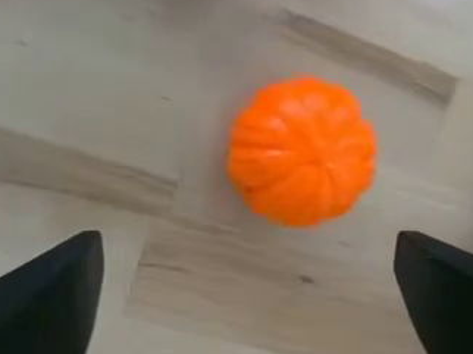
Along the gripper's pointing direction, the orange pumpkin at (303,140) lies ahead of the fingertips by 5.2 cm.
Before approaching the orange pumpkin at (303,140), the arm must first move 1.7 cm to the right and 1.1 cm up.
